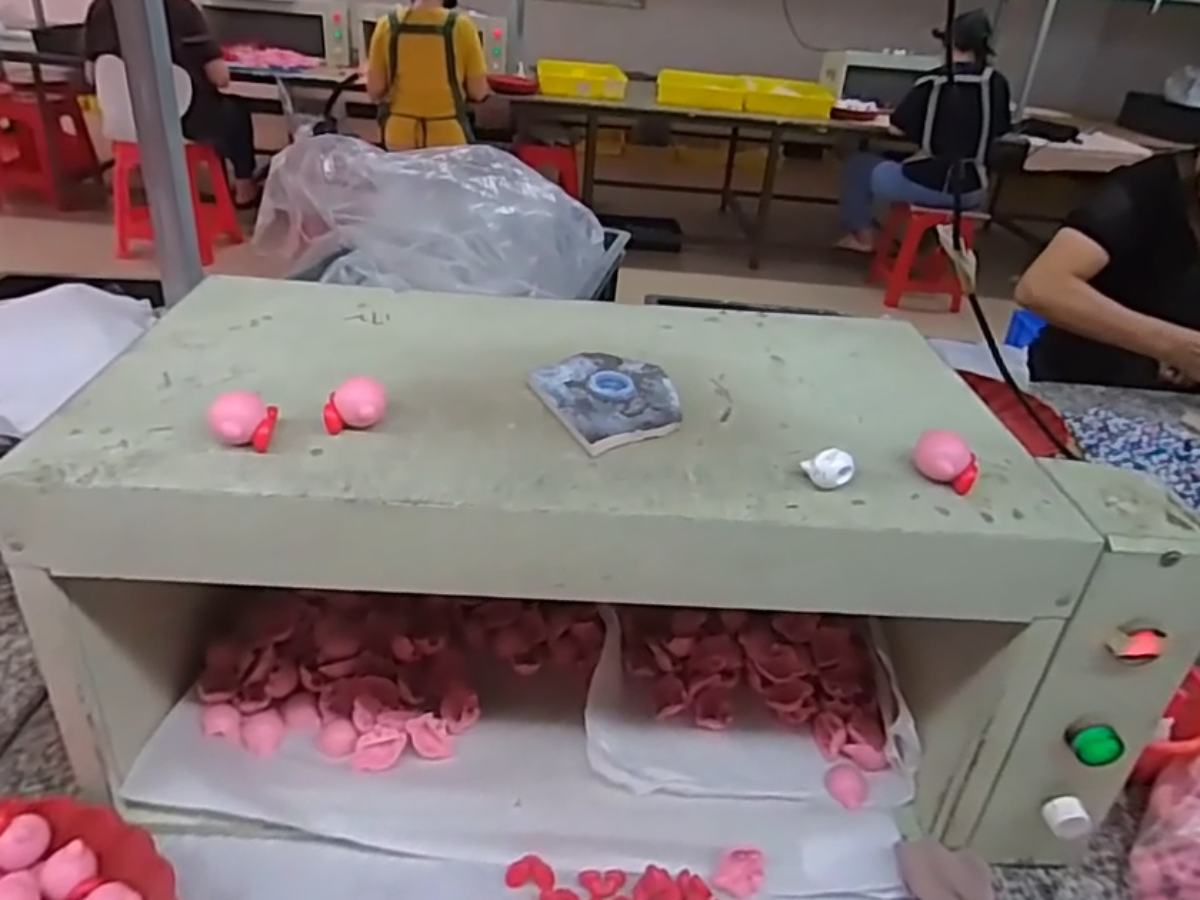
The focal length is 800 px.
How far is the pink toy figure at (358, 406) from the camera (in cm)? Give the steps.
Endpoints: (322, 408), (386, 407)
Physical size ≈ 3.7 cm
Size in pixels = √((386 - 322)² + (408 - 407)²) = 64 px
Distance = focal length × physical size / size in pixels = 800 × 3.7 / 64 = 46.2 cm
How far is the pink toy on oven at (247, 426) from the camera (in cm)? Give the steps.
Endpoints: (206, 418), (278, 418)
Physical size ≈ 3.9 cm
Size in pixels = 278 - 206 = 72 px
Distance = focal length × physical size / size in pixels = 800 × 3.9 / 72 = 43.3 cm
